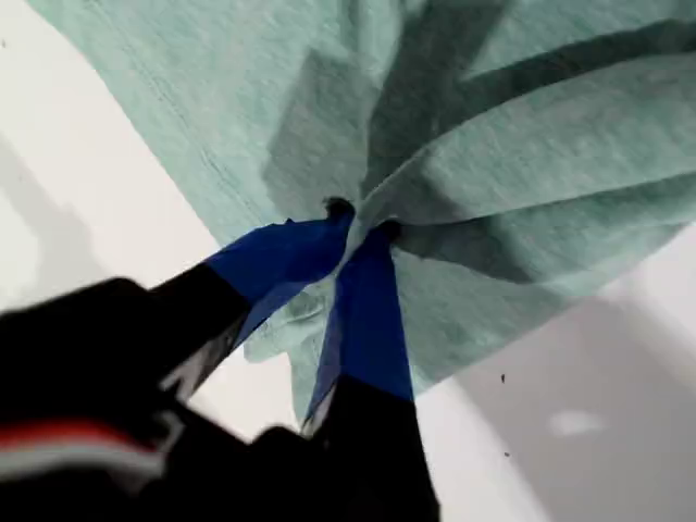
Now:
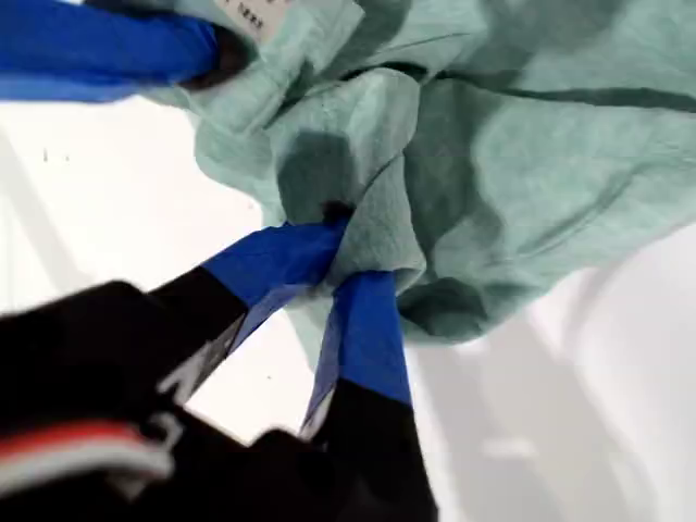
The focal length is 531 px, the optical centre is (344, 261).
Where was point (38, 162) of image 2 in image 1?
out of view
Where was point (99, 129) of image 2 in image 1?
out of view
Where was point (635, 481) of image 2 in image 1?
out of view
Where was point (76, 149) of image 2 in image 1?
out of view
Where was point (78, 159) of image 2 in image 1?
out of view
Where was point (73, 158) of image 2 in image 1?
out of view
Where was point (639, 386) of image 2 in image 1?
out of view
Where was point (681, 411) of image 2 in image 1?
out of view
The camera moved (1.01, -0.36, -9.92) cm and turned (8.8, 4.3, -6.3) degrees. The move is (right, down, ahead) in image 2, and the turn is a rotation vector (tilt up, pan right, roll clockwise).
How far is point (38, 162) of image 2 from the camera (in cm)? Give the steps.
Same point in image 1: out of view, so can't triangulate
Depth ≈ 31.6 cm
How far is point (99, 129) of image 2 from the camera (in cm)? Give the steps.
Same point in image 1: out of view, so can't triangulate
Depth ≈ 27.6 cm
